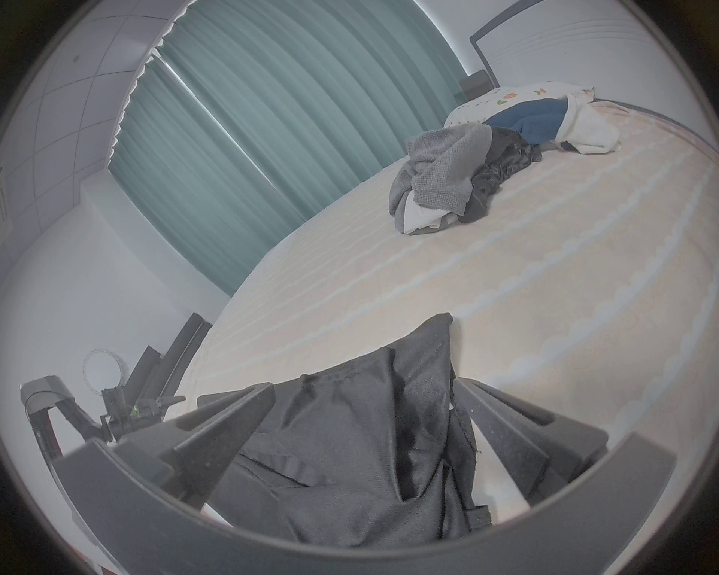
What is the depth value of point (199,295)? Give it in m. 2.017 m
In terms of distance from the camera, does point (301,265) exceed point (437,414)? Yes
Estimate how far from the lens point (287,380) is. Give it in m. 0.270 m
